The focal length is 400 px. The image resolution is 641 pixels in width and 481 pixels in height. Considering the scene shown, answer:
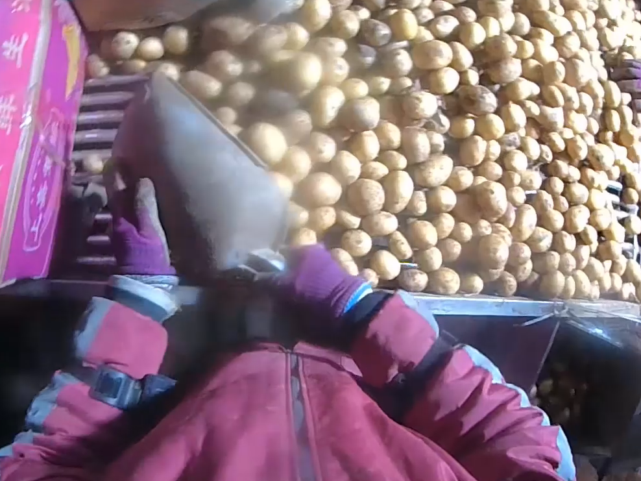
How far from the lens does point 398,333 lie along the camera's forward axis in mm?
365

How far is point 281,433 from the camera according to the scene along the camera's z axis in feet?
0.746

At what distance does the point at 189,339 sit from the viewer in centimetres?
115.1

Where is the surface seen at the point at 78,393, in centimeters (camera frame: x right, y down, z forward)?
(-22.6, 13.9, 30.4)

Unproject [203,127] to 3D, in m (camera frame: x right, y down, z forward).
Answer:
(-0.113, -0.114, 0.375)

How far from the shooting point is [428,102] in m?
0.520

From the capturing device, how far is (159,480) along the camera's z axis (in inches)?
7.30

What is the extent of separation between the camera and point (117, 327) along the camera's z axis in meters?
0.340

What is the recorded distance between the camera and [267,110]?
1.673ft

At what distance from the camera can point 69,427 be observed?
27.3cm

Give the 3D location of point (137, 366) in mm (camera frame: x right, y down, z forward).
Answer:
(-178, 120, 346)

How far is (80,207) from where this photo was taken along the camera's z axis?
0.497 m

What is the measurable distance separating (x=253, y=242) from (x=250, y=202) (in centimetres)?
4.4
